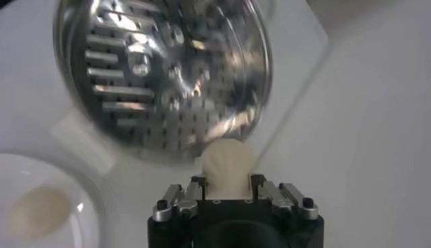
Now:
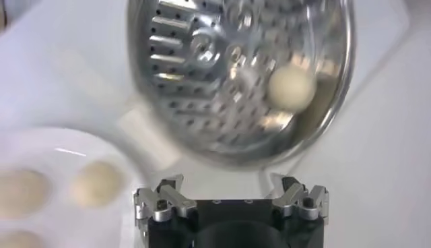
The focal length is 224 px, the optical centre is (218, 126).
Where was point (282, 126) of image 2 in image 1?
[222, 128]
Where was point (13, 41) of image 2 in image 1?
out of view
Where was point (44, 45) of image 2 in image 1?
out of view
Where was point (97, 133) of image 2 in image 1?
[41, 157]
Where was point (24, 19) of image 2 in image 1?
out of view
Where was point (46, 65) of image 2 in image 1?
out of view
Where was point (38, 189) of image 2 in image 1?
out of view
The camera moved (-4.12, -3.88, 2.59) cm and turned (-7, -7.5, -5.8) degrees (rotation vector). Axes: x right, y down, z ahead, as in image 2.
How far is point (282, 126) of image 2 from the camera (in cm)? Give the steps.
Match in image 1: (222, 128)
Lens distortion: small
Corrected for the turn = (222, 128) rotated by (7, 7.5, 5.8) degrees = (253, 102)
Disparity in x = 253 - 282 = -29 px
Pixels from centre = 253 - 218 = 35 px
Depth = (focal length · move right - pixels from centre · move ahead) / disparity = (224 · (-4.12) - 35 · 2.59) / (-29) = (-922.88 - 90.65) / (-29) = -1013.53 / (-29) = 34.9 cm
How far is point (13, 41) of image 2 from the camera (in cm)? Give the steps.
Match in image 1: out of view, so can't triangulate
Depth by eye ≈ 34.9 cm
